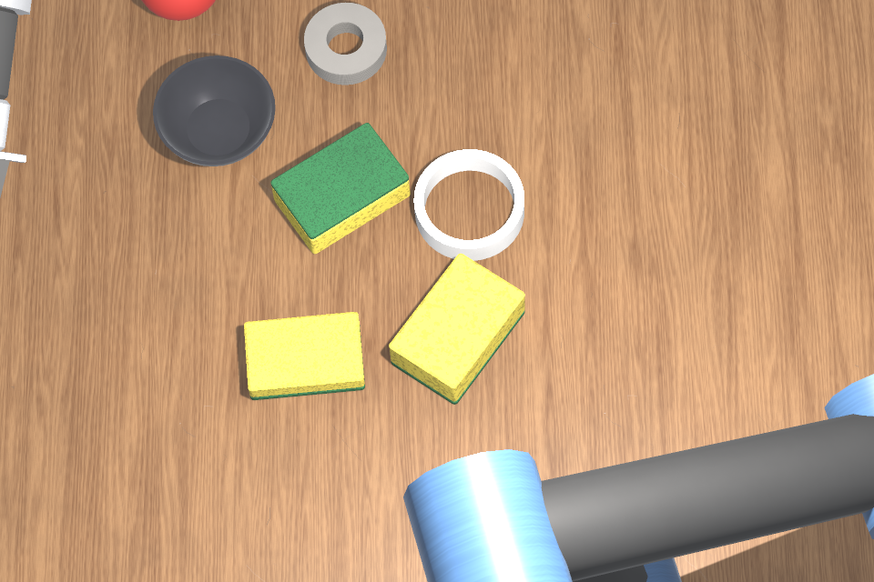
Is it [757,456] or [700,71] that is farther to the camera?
[700,71]

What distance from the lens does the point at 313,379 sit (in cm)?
220.5

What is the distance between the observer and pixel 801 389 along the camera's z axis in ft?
7.27

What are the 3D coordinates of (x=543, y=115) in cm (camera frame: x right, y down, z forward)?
(9.1, -15.1, 232.2)

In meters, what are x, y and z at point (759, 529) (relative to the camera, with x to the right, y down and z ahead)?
(0.227, 0.168, 1.910)

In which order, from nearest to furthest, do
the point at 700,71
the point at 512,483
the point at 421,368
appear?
the point at 512,483 < the point at 421,368 < the point at 700,71

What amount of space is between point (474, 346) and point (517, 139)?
0.702 feet

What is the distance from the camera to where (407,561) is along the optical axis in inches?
85.29

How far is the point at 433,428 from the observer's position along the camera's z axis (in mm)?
2211

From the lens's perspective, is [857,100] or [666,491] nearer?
[666,491]

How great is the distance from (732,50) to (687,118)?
7.7 cm

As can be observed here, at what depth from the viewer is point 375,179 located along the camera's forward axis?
7.421 feet

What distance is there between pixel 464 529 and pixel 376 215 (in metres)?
0.54

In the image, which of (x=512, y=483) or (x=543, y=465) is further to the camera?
(x=543, y=465)

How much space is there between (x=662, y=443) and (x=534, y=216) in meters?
0.23

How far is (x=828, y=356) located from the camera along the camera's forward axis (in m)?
2.23

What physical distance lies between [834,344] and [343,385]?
15.92 inches

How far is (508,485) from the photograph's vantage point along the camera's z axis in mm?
1809

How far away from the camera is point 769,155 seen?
230.0 centimetres

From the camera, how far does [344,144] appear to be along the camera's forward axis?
2276 millimetres

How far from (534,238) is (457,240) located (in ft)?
0.23

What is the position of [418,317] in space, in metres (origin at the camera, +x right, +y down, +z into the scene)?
(-0.015, 0.022, 2.207)

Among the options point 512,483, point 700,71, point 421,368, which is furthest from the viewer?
point 700,71
